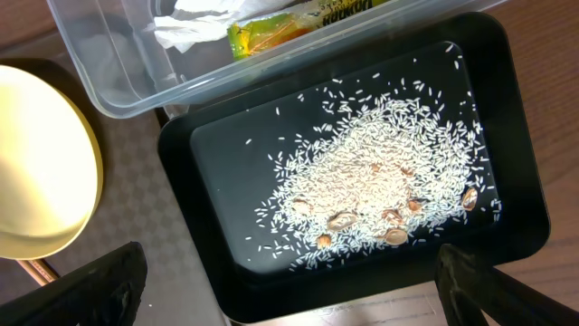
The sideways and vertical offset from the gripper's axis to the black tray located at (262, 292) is 24 millimetres to the left and 164 millimetres down.
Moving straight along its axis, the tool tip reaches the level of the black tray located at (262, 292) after 135 millimetres.
